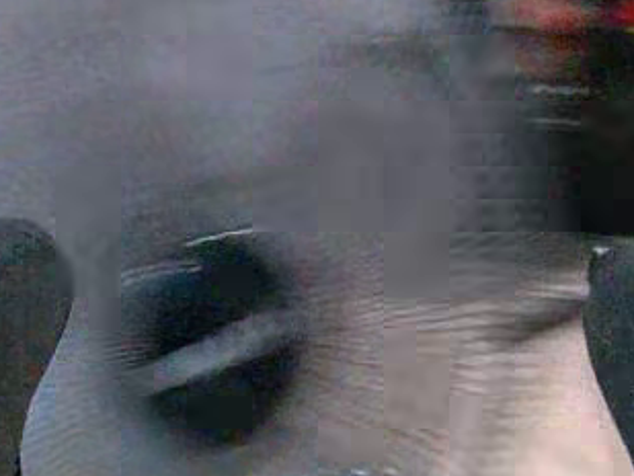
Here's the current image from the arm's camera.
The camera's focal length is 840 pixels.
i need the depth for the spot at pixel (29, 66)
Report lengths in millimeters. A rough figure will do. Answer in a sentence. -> The camera's distance to the spot at pixel (29, 66) comes out to 273 mm.
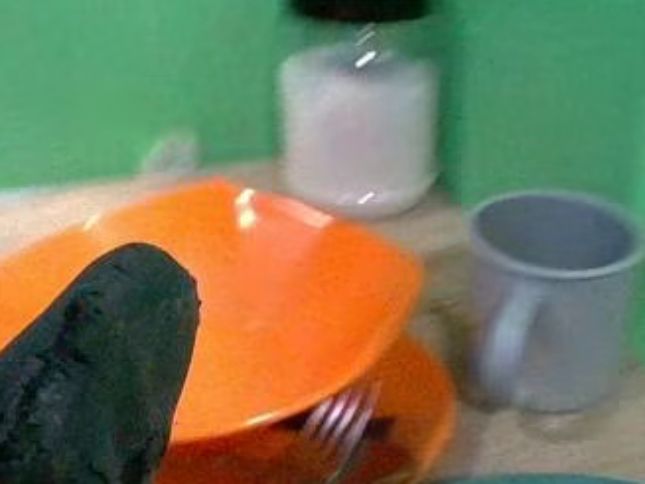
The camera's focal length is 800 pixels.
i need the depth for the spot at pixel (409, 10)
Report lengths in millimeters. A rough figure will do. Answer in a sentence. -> The camera's distance to the spot at pixel (409, 10) comes out to 454 mm.
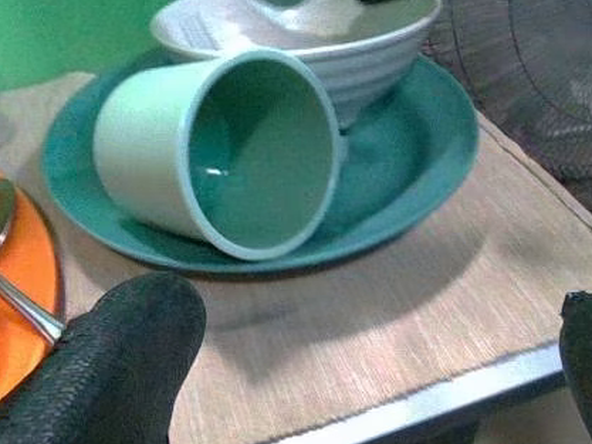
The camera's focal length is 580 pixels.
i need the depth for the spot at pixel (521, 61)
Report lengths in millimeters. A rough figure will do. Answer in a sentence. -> The camera's distance to the spot at pixel (521, 61) comes out to 556 mm.
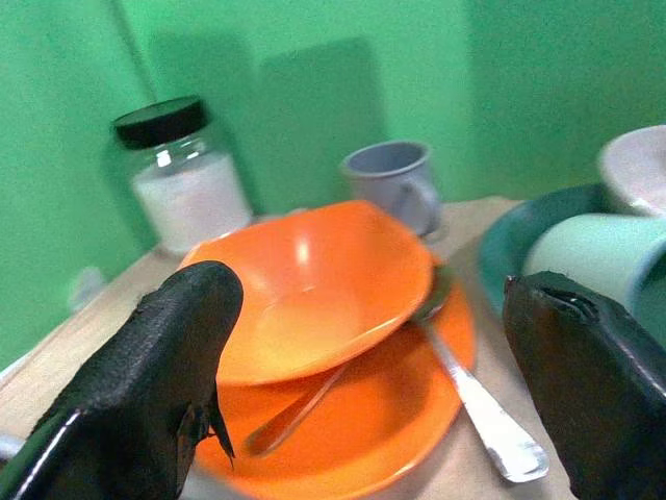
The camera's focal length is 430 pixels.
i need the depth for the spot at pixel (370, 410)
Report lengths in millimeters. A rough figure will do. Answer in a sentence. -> The camera's distance to the spot at pixel (370, 410) comes out to 237 mm.
